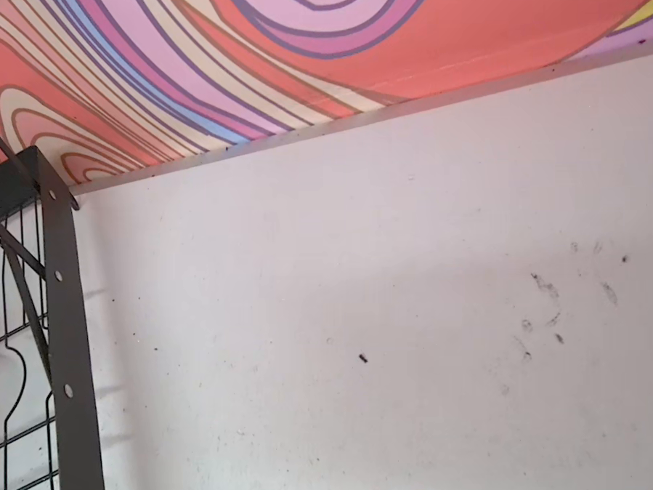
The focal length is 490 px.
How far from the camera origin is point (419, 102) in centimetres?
44.0

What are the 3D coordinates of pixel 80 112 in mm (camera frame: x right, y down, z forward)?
(-236, -122, 439)

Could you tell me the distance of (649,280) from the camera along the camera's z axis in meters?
0.305

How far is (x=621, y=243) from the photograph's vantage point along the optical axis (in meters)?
0.321

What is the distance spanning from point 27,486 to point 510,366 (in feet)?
0.944

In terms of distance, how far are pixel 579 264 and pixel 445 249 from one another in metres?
0.065

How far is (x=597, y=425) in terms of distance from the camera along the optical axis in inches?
10.48

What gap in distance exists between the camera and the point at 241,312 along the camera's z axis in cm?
33.7

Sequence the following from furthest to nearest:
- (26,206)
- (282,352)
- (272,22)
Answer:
(26,206) > (272,22) > (282,352)

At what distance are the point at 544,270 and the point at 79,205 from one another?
1.263ft

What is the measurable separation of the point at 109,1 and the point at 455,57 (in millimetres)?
270

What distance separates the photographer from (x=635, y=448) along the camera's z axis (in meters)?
0.259

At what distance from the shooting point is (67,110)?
0.436m

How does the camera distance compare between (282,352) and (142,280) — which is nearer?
(282,352)

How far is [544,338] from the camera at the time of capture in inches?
11.60

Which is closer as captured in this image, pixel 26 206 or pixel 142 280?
pixel 142 280

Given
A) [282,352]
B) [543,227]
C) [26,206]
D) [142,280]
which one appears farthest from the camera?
[26,206]

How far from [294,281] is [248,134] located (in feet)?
0.590

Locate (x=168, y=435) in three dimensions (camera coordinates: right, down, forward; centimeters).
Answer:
(-10.0, 11.5, 29.1)

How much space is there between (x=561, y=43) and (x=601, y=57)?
26 millimetres

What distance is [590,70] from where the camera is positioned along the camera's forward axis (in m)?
0.403

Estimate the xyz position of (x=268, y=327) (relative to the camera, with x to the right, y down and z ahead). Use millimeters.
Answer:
(-40, 52, 326)

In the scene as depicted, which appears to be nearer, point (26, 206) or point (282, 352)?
point (282, 352)
